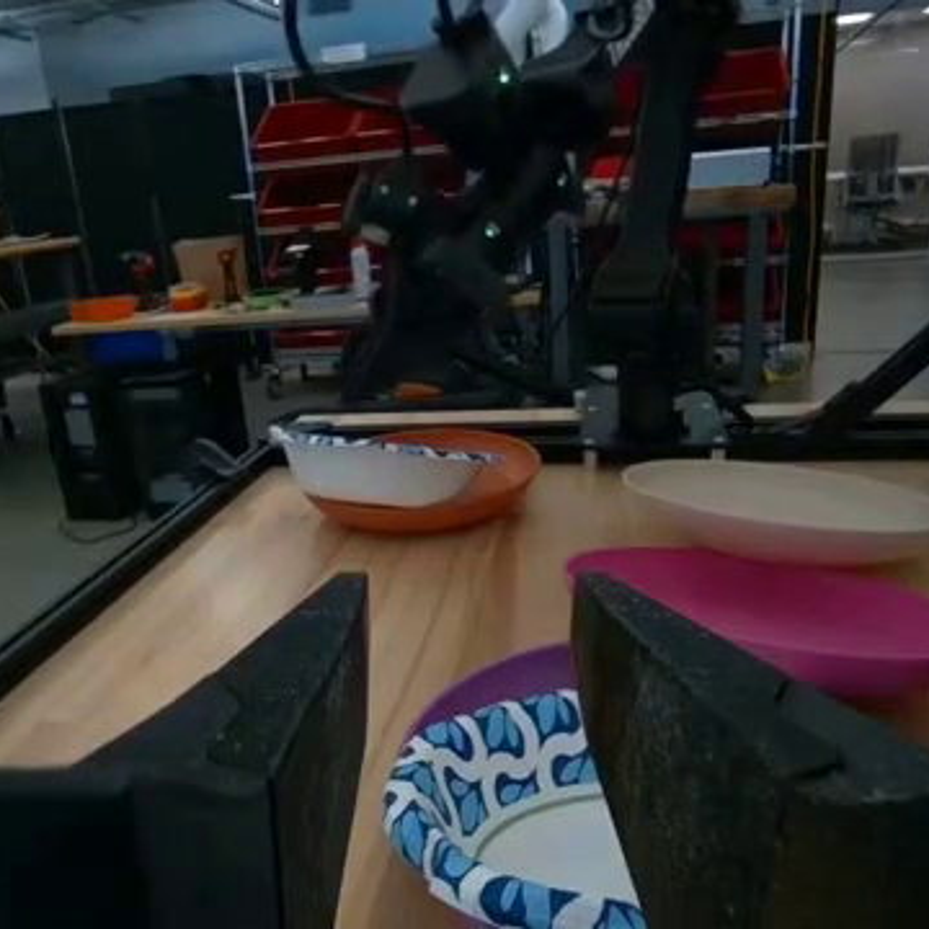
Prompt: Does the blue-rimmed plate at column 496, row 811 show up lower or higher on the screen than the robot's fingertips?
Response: lower

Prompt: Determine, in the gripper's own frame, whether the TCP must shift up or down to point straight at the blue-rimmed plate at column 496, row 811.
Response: down

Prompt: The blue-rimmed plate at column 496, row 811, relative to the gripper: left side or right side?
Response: right

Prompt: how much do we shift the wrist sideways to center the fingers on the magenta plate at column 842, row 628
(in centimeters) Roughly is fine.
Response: right by 21

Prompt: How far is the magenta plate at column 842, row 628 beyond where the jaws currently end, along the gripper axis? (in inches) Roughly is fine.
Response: 11

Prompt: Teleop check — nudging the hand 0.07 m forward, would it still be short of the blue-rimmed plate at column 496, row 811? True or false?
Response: true

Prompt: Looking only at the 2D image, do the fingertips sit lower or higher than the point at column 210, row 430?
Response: lower

